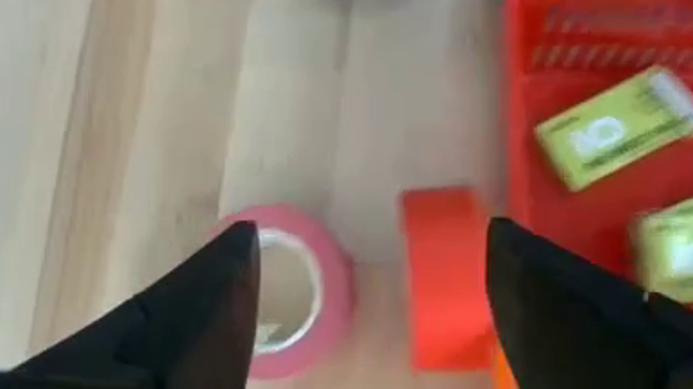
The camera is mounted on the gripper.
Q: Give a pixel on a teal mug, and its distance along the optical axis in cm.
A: I don't see a teal mug.
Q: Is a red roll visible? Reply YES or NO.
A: YES
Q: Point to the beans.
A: No beans in view, so I can't say.
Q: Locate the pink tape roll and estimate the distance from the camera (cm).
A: [280, 289], 23.8cm
